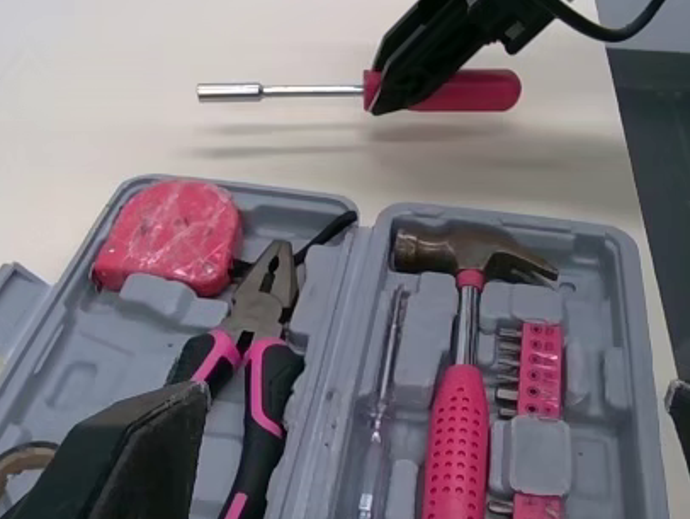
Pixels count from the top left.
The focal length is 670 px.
Would the pink tape measure make it through a 100mm-wide passage? Return a boolean.
true
Please tell me the depth of the hammer as seen from the camera. In mm, please.
225mm
In this image, which is closer: the grey tool case or the pink tape measure?
the grey tool case
